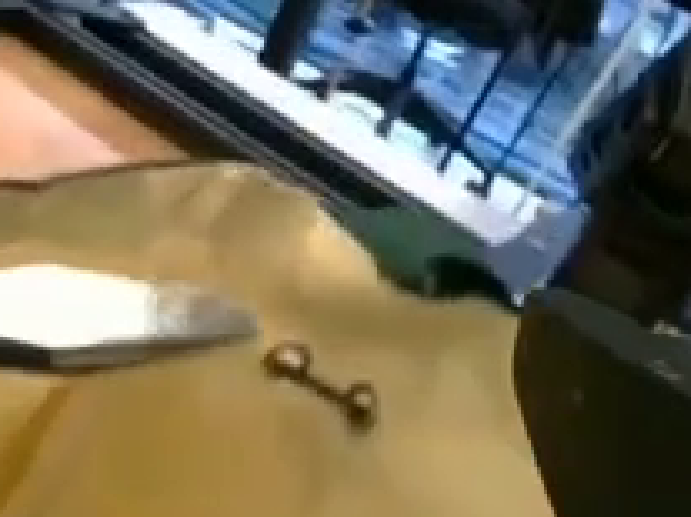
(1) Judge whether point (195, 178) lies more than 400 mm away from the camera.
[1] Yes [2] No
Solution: [2]
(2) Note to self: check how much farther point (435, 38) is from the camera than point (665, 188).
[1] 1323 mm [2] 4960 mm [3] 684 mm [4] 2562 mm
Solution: [4]
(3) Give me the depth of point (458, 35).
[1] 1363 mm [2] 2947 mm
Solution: [2]
